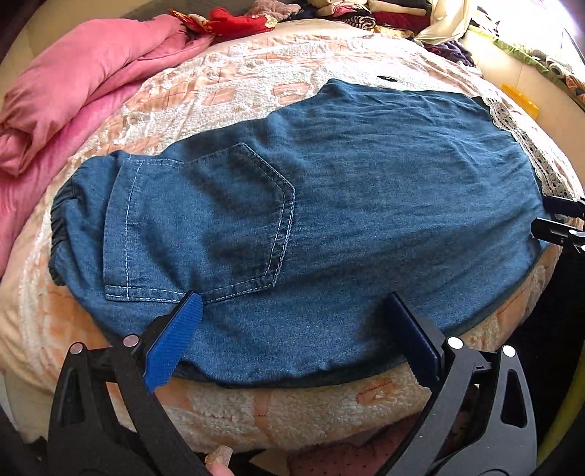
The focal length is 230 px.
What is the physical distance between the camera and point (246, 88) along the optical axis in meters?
0.240

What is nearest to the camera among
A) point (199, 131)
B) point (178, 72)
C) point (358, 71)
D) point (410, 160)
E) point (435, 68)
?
point (410, 160)

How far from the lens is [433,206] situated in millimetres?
124

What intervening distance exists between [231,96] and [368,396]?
1.032 feet

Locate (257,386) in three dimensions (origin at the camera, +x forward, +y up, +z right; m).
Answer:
(0.085, -0.070, -0.016)

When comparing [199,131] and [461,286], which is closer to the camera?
[461,286]

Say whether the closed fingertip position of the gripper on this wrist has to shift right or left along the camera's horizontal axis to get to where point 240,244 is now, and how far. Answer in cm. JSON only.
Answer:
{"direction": "left", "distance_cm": 2.6}

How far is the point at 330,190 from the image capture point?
0.130 metres

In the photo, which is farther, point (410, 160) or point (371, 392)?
point (410, 160)

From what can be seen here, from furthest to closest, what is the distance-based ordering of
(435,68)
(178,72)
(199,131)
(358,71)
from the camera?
(178,72)
(435,68)
(358,71)
(199,131)

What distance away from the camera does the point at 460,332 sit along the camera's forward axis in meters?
0.091

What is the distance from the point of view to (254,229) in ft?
0.387

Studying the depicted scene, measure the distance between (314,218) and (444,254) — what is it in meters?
0.081

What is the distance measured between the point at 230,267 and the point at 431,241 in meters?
0.113

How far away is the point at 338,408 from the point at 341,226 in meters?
0.105

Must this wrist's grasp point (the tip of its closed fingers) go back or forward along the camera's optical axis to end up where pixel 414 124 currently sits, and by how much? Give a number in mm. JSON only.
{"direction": "forward", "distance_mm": 28}

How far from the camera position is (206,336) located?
0.313ft

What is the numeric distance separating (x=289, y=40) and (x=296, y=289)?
627 mm

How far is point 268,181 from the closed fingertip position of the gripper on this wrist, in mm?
68

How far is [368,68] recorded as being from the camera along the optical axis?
27.4 centimetres

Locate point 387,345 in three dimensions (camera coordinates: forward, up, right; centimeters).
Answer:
(9.0, -5.2, 4.5)

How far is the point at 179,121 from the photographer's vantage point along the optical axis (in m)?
0.219

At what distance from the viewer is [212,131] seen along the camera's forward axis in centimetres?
14.9

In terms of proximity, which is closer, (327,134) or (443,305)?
(443,305)

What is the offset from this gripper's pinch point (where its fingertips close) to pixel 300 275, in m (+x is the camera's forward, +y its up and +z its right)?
(-0.024, 0.015, 0.004)

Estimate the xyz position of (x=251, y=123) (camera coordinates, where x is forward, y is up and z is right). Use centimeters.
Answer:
(15.0, 8.1, -2.9)

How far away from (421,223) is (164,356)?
146 mm
